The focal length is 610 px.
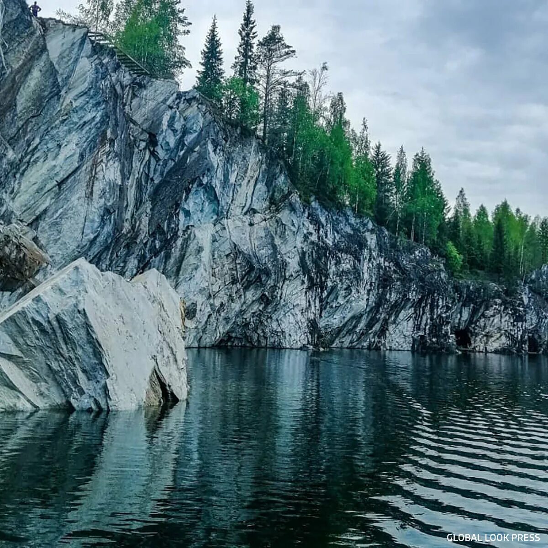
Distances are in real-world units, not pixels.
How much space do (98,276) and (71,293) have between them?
2.22 metres

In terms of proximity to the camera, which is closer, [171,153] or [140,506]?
[140,506]

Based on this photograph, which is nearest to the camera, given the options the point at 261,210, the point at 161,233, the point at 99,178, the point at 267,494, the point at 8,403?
the point at 267,494

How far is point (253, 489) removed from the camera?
53.4 feet

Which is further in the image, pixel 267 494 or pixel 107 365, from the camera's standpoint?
pixel 107 365

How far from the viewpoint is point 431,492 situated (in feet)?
55.3

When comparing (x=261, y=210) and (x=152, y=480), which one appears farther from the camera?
(x=261, y=210)

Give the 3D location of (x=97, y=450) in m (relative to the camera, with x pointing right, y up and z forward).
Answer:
(-5.57, -5.58, 19.27)

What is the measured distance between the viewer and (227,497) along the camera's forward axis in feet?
50.3

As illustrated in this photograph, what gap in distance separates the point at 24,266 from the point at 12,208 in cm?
583

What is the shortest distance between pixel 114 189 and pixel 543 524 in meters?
46.4

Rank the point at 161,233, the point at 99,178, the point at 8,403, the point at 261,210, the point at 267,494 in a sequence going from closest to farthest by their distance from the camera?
the point at 267,494 → the point at 8,403 → the point at 99,178 → the point at 161,233 → the point at 261,210

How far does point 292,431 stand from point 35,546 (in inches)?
570

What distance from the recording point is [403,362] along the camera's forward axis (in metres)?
69.5

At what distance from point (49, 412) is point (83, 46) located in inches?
1450

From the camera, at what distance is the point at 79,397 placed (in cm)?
2572

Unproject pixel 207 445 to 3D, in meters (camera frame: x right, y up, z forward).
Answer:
(-2.32, -5.96, 21.16)

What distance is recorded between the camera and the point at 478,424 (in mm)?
29531

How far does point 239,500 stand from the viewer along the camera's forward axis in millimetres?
15219

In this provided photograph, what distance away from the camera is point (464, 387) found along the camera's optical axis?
46.7m

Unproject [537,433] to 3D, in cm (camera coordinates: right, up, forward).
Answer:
(1199, -725, 2775)

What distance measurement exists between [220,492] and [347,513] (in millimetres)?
3353

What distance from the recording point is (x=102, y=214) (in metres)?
52.8
